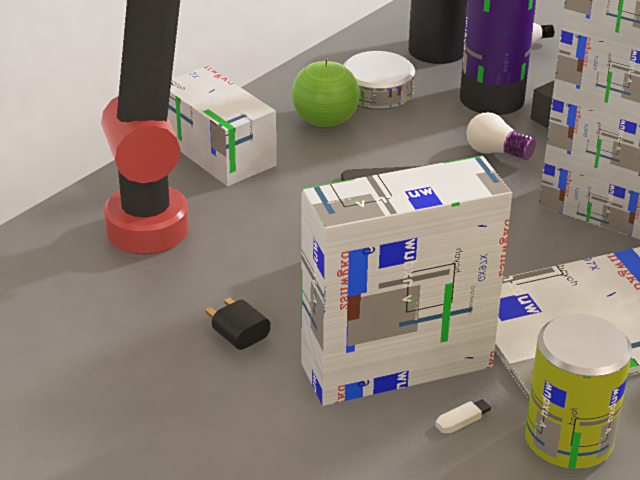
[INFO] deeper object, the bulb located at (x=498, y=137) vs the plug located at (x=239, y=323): The bulb.
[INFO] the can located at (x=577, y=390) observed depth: 1.06 meters.
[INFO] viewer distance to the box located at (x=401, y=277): 1.11 meters.
